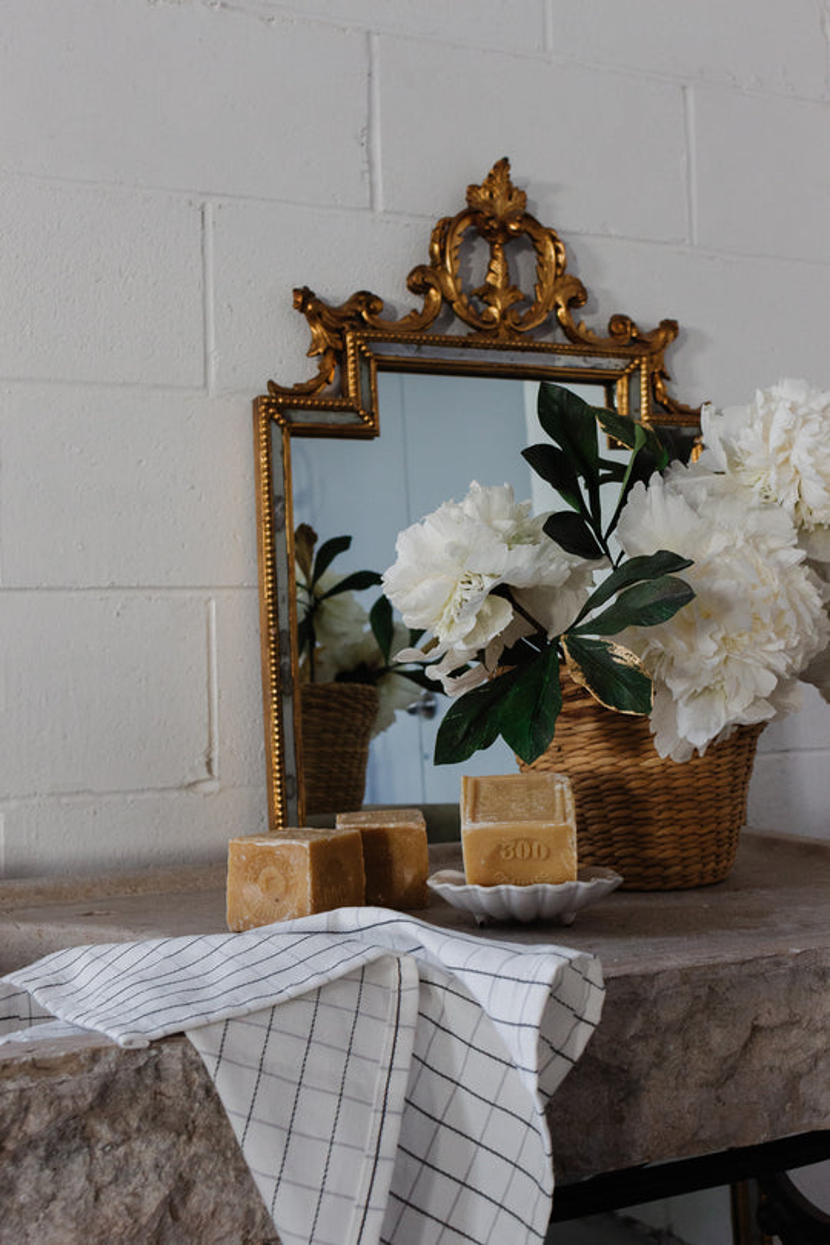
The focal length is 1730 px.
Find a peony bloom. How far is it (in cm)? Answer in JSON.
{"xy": [471, 578], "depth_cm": 118.0}
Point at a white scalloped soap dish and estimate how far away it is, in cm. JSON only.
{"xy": [524, 896], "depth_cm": 110.2}
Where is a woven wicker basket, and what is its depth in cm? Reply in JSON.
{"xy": [649, 796], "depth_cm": 125.2}
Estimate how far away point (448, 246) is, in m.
1.563
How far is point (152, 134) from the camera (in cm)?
149.5
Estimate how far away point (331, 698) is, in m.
1.472
